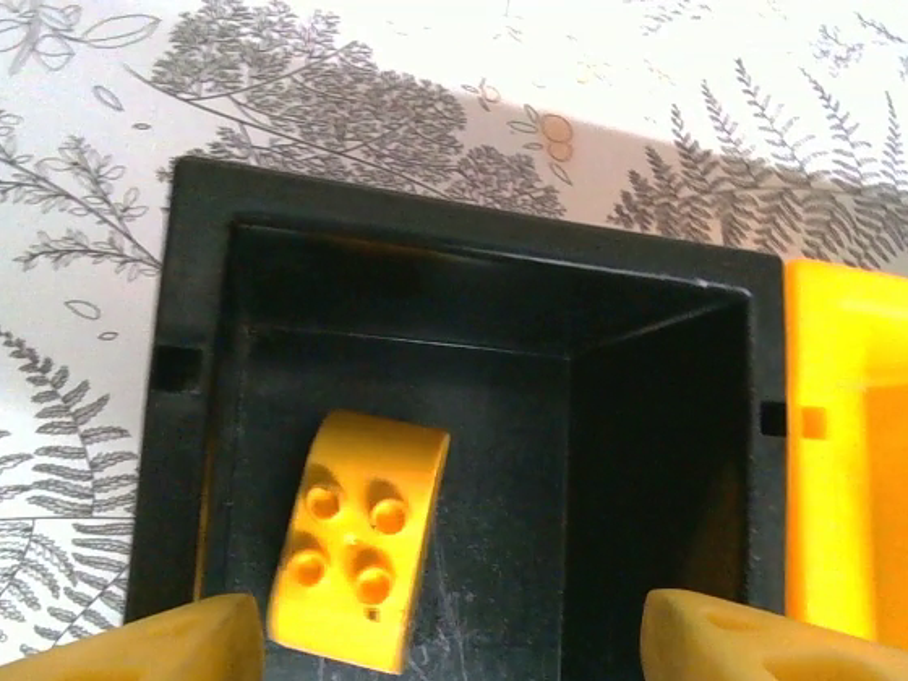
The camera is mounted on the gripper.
gripper tip distance to the yellow-orange bin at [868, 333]: 5 inches
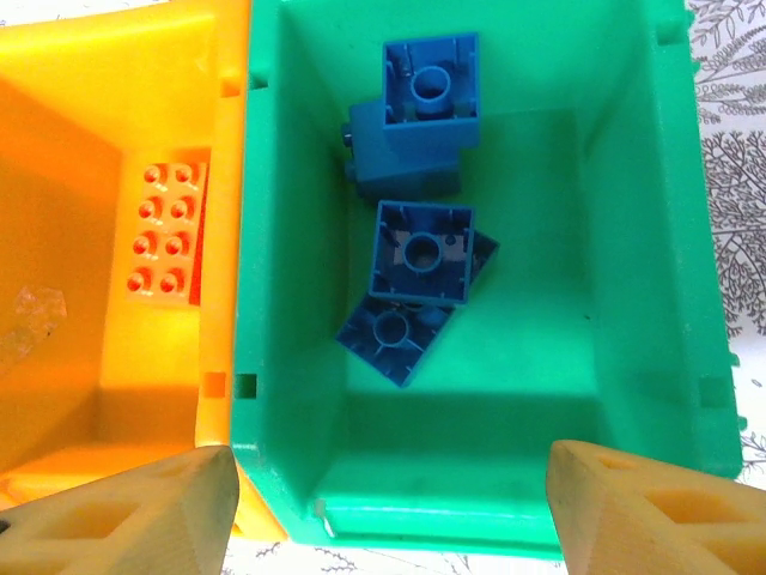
gripper tip distance to the green container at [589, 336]: 5 inches
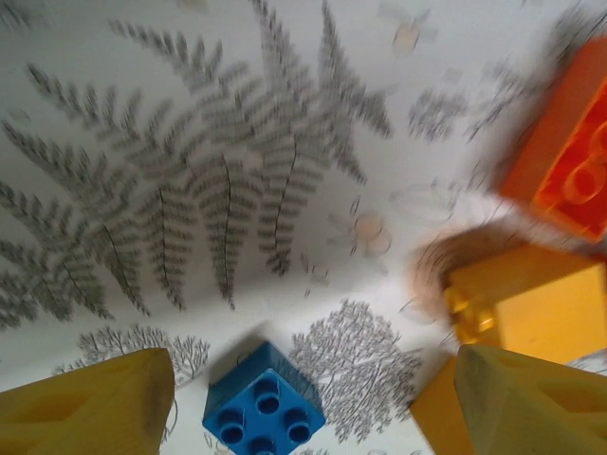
gripper tip distance to the blue lego at [264, 409]: 2 inches
